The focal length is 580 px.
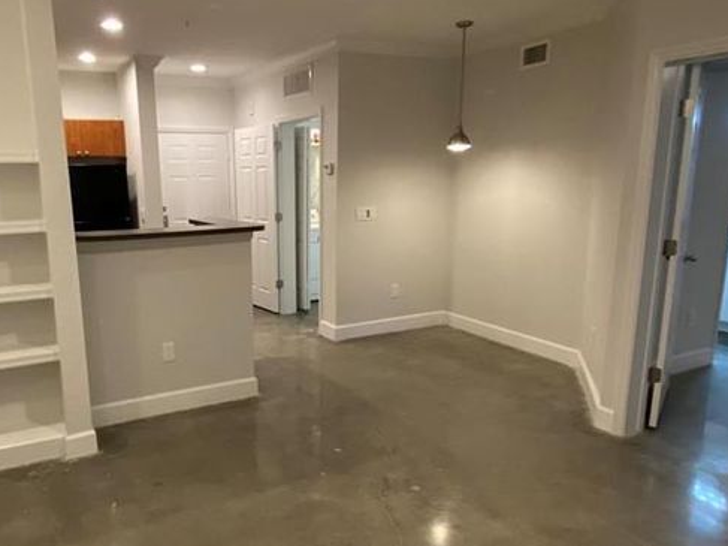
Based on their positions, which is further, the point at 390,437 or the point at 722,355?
the point at 722,355

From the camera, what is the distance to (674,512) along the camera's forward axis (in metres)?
2.78

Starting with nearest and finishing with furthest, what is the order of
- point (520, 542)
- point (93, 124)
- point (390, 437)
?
point (520, 542), point (390, 437), point (93, 124)

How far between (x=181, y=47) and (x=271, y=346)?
105 inches

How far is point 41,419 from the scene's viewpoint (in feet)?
9.84

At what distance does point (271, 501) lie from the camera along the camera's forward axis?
2648 mm

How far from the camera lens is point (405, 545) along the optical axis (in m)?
2.40

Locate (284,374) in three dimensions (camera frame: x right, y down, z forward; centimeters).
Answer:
(-64, 79, 437)

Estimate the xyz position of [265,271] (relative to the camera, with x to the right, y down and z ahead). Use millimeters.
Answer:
(-1135, -11, 6304)

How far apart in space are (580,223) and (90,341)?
3585 mm

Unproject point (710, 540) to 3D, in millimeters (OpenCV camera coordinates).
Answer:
(1401, 1112, 2576)

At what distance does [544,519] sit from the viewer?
265 centimetres

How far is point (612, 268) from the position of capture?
3792 mm

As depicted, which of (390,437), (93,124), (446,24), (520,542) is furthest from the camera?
(93,124)

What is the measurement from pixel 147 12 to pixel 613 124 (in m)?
3.09

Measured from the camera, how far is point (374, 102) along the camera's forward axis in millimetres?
5027

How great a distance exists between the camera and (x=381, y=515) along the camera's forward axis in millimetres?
2598

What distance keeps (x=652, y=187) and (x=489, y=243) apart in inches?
85.3

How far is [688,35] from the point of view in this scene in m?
3.02

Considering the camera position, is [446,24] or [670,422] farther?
[446,24]

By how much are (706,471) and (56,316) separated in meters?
3.44

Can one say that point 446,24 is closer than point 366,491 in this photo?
No

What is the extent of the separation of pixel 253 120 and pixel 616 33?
3.54 metres
